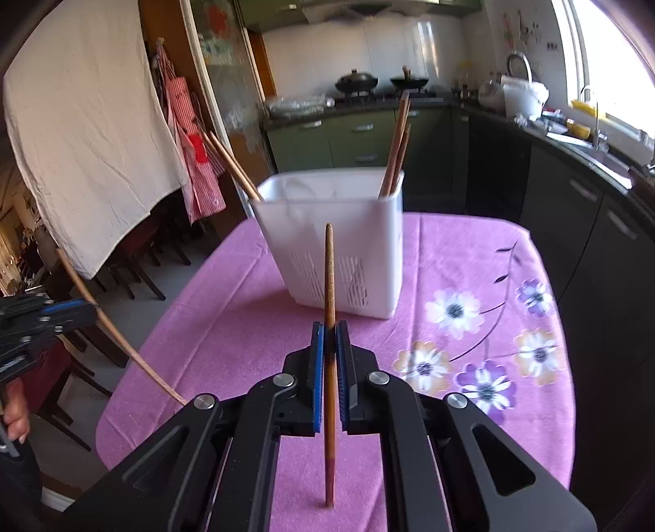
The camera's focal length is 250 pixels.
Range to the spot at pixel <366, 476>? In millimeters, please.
approx. 163 mm
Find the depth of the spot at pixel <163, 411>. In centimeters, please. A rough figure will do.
approx. 24 cm
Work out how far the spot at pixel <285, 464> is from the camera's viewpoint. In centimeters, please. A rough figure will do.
approx. 18 cm
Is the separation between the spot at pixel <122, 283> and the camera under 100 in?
yes
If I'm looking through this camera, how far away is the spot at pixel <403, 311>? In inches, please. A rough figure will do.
approx. 12 in
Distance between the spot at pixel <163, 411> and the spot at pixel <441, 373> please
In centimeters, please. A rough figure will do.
approx. 34 cm
